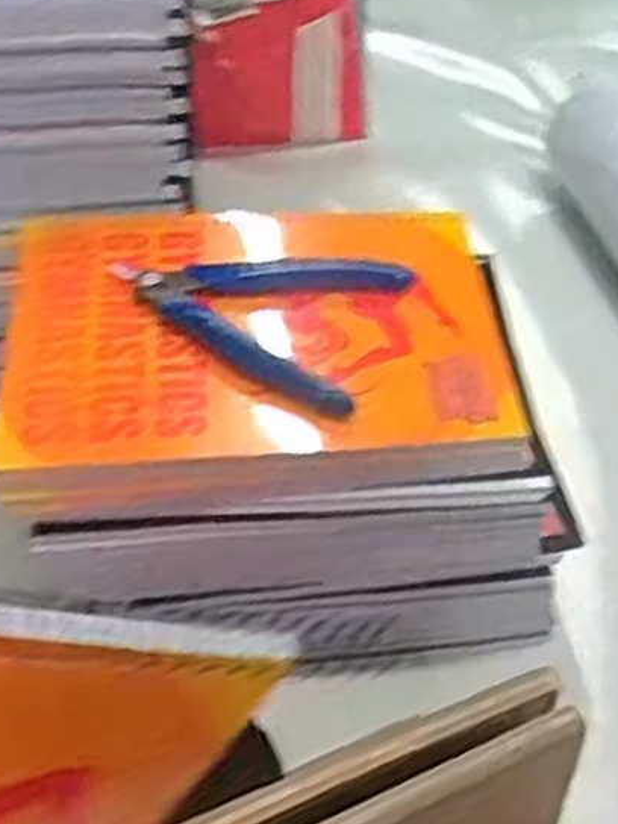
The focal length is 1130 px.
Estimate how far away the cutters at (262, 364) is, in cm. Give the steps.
Edge pixels: (113, 267), (414, 284)
Actual span ≈ 12.7 cm
Apparent span = sqrt((414 - 113)^2 + (284 - 267)^2) = 301 px
Depth = focal length * actual span / apparent span = 1130 * 12.7 / 301 = 47.7 cm
